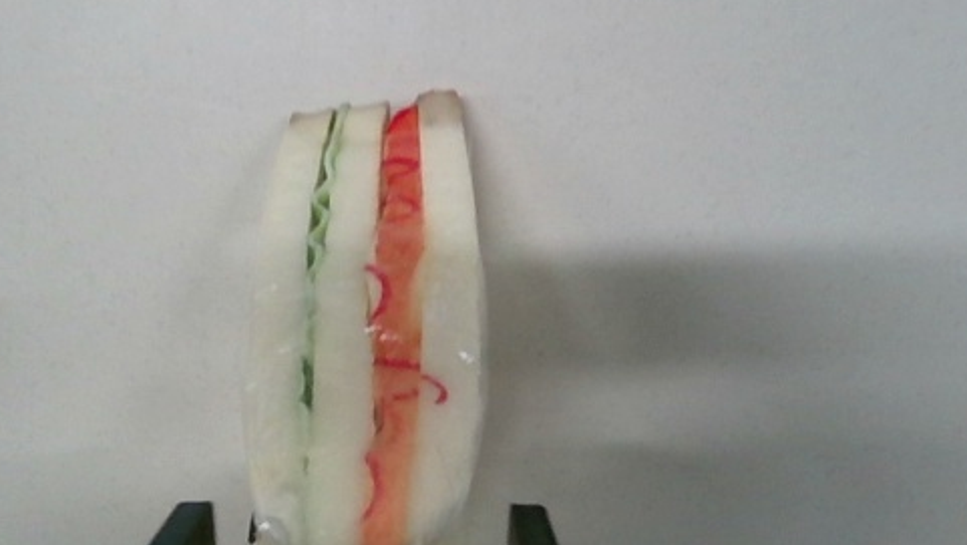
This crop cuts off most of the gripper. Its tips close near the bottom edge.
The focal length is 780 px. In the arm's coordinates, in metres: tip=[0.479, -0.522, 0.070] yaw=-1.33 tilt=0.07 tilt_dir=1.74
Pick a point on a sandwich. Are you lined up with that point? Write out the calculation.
Sandwich: at (368, 417)
Where the gripper would land: (366, 535)
Offset right in the image: about 0.002 m
Offset up in the image: about 0.028 m
Image right, in the arm's axes = (cos(yaw), sin(yaw)) = (cos(-1.33), sin(-1.33)) = (0.238, -0.971)
Image up, in the arm's axes = (-sin(yaw), cos(yaw)) = (0.971, 0.238)
Move = offset right * image right + offset up * image up = 0.002 * (0.238, -0.971) + 0.028 * (0.971, 0.238) = (0.028, 0.005) m
New position = tip + move = (0.479, -0.522) + (0.028, 0.005) = (0.507, -0.517) m
Length of the move = sqrt(0.028^2 + 0.005^2) = 0.028 m
Lined up (within 0.02 m)? 0.028 >= 0.02, so no
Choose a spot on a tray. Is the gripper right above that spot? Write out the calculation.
Tray: at (781, 95)
Where the gripper would land: (366, 535)
Offset right in the image: about 0.103 m
Offset up in the image: about 0.093 m
Image right, in the arm's axes = (cos(yaw), sin(yaw)) = (cos(-1.33), sin(-1.33)) = (0.238, -0.971)
Image up, in the arm's axes = (-sin(yaw), cos(yaw)) = (0.971, 0.238)
Move = offset right * image right + offset up * image up = 0.103 * (0.238, -0.971) + 0.093 * (0.971, 0.238) = (0.115, -0.078) m
New position = tip + move = (0.479, -0.522) + (0.115, -0.078) = (0.594, -0.600) m
Length of the move = sqrt(0.115^2 + (-0.078)^2) = 0.139 m
Lined up (within 0.02 m)? 0.139 >= 0.02, so no
